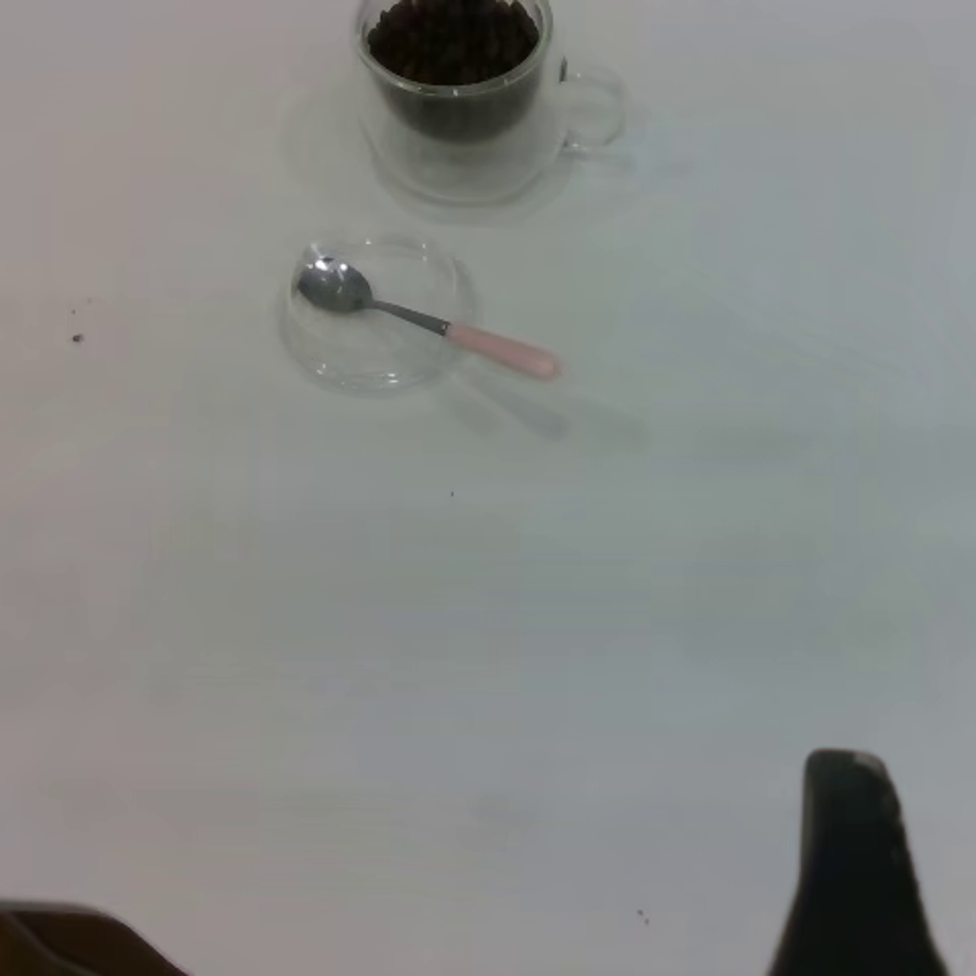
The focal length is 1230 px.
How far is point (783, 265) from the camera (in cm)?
56.6
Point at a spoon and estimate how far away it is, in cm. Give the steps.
Pixel: (332, 283)
Edges: (299, 273), (556, 359)
Span in the image = √((556 − 299)² + (359 − 273)²) = 271 px
Actual span ≈ 12.2 cm
Depth = focal length × actual span ÷ span in the image = 1230 × 12.2 ÷ 271 = 55.4 cm
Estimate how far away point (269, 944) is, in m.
0.42
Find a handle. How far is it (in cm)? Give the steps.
Pixel: (531, 360)
Edges: (447, 329), (557, 370)
Span in the image = √((557 − 447)² + (370 − 329)²) = 117 px
Actual span ≈ 5.2 cm
Depth = focal length × actual span ÷ span in the image = 1230 × 5.2 ÷ 117 = 54.7 cm
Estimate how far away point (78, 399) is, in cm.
51.8
